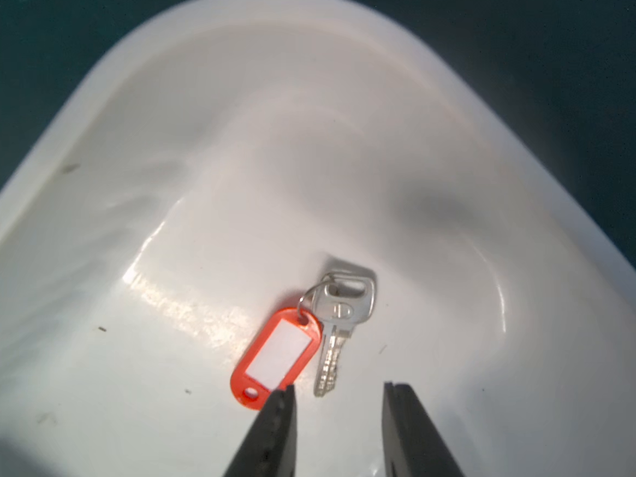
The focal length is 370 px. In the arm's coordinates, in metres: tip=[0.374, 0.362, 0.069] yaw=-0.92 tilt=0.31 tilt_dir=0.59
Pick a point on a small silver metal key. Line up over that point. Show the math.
Small silver metal key: pixel (340, 318)
Spot straight below the gripper: (330, 330)
Error right in the picture ≈ 0.004 m
Error up in the picture ≈ 0.004 m
Picture right, in the arm's axes = (cos(yaw), sin(yaw)) = (cos(-0.92), sin(-0.92)) = (0.606, -0.796)
Picture up, in the arm's axes = (-sin(yaw), cos(yaw)) = (0.796, 0.606)
Move = error right × picture right + error up × picture up = 0.004 × (0.606, -0.796) + 0.004 × (0.796, 0.606) = (0.006, -0.001) m
New position = tip + move = (0.374, 0.362) + (0.006, -0.001) = (0.380, 0.361) m
Distance to move = √(0.006² + (-0.001)²) = 0.006 m
Lined up before moving (within 0.02 m)? 0.006 < 0.02, so yes
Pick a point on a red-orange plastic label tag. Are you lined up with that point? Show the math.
Red-orange plastic label tag: pixel (275, 356)
Spot straight below the gripper: (330, 330)
Error right in the picture ≈ -0.021 m
Error up in the picture ≈ -0.010 m
Picture right, in the arm's axes = (cos(yaw), sin(yaw)) = (cos(-0.92), sin(-0.92)) = (0.606, -0.796)
Picture up, in the arm's axes = (-sin(yaw), cos(yaw)) = (0.796, 0.606)
Move = error right × picture right + error up × picture up = -0.021 × (0.606, -0.796) + (-0.010) × (0.796, 0.606) = (-0.021, 0.011) m
New position = tip + move = (0.374, 0.362) + (-0.021, 0.011) = (0.353, 0.373) m
Distance to move = √((-0.021)² + 0.011²) = 0.024 m
Lined up (within 0.02 m)? 0.024 ≥ 0.02, so no
